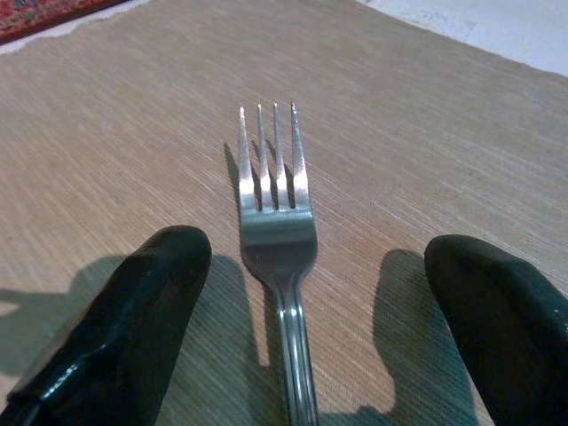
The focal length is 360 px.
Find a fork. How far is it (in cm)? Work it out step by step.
Position in the image: (279, 241)
Edge pixels: (247, 266), (313, 263)
Apparent size = √((313 − 247)² + (266 − 263)²) = 66 px
Actual size ≈ 2.1 cm
Distance from the camera = focal length × actual size ÷ apparent size = 360 × 2.1 ÷ 66 = 11.5 cm
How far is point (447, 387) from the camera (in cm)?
9.5
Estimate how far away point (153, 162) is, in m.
0.149
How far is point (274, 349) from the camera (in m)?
0.101
